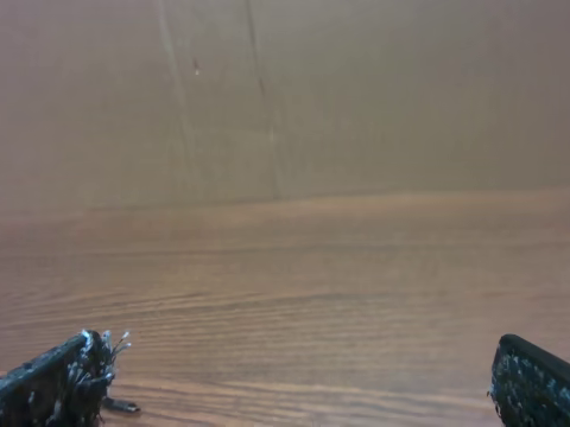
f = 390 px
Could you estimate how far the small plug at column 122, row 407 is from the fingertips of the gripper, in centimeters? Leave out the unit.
29.1
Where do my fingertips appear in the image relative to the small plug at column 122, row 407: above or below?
above
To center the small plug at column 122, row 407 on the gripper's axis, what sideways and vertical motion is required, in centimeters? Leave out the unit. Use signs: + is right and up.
-15.1, -20.3
